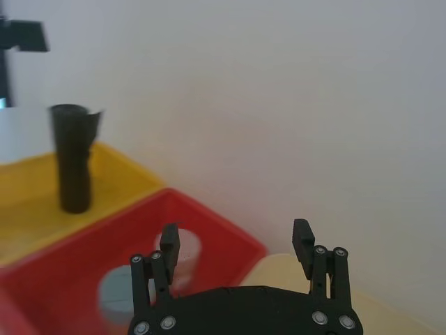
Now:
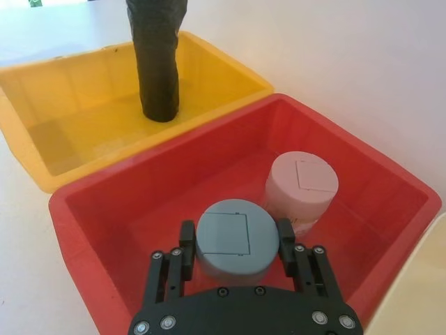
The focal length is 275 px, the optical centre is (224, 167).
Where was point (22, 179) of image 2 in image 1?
out of view
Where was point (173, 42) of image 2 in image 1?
[87, 157]
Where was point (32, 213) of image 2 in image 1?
out of view
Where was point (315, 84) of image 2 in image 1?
[196, 178]
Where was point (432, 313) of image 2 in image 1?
hidden
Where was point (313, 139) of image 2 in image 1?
[192, 219]
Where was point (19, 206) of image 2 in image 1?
out of view
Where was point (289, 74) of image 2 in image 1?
[179, 171]
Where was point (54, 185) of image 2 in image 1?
out of view
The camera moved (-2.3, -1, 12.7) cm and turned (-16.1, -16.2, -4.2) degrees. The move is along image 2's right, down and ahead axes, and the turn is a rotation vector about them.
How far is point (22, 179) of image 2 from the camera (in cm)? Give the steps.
In image 1: out of view, so can't triangulate
Estimated depth ≈ 26.6 cm
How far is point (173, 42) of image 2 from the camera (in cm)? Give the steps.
In image 1: (87, 157)
Lens distortion: small
Corrected for the turn = (87, 157) rotated by (16.1, 16.2, 4.2) degrees = (174, 74)
Shift in y = 74 − 42 = 32 px
Pixels from centre = 74 − 167 = -93 px
Depth = (focal length × move down − pixels from centre × move ahead) / shift = (275 × (-1) − (-93) × 12.7) / 32 = (-275 − (-1181.1)) / 32 = 906.1 / 32 = 28.3 cm
